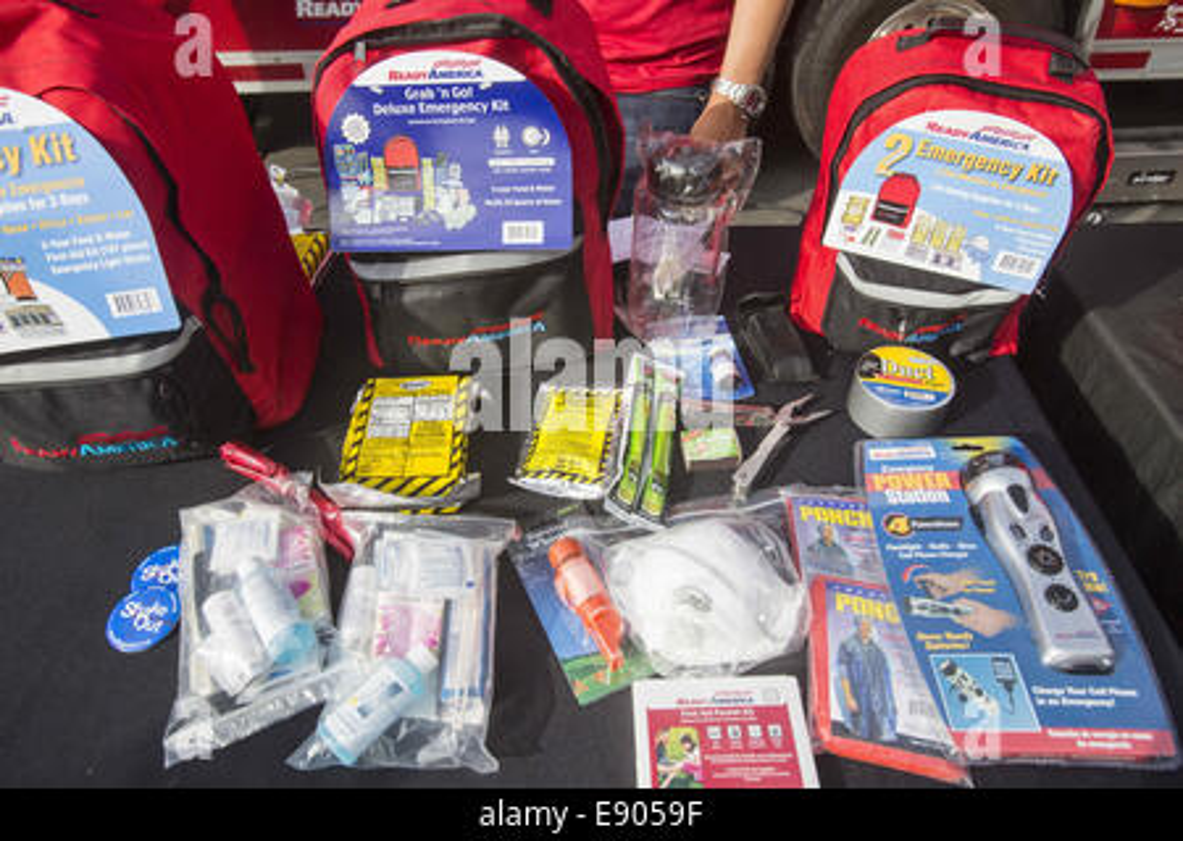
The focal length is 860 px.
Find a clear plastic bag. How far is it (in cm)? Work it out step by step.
Position in the image: (248, 621)
Endpoints: (208, 758), (269, 492)
Size in pixels = sqrt((269 - 208)^2 + (758 - 492)^2) = 273 px
True size: about 20.0 cm
Depth = focal length * true size / size in pixels = 860 * 20.0 / 273 = 63.0 cm
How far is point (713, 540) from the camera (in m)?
0.68
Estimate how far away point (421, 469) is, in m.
0.73
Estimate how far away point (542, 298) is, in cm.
80.0
